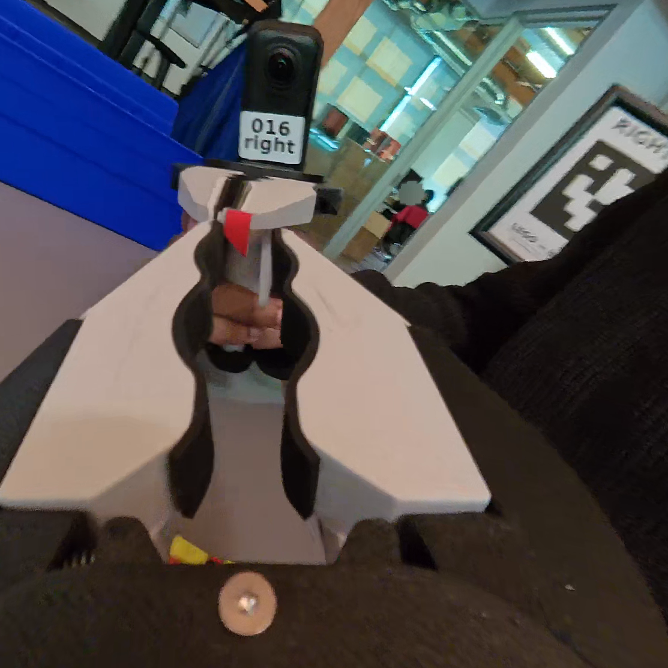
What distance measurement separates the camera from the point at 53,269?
0.30m

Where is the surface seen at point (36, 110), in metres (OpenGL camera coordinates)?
(-0.216, 0.162, -0.300)

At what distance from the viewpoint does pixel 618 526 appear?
10.18 inches

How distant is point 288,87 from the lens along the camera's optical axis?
26.7cm

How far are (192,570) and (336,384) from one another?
3.8cm

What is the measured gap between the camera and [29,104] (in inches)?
11.60

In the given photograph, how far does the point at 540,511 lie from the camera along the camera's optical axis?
72 millimetres

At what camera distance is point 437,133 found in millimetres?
3967

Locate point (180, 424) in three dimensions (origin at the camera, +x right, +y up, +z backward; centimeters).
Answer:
(-2.4, -1.3, -7.3)

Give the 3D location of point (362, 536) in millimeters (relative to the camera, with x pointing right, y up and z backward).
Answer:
(2, -24, -64)

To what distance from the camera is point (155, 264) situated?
104 mm

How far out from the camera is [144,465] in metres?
0.07

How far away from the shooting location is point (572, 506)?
73mm
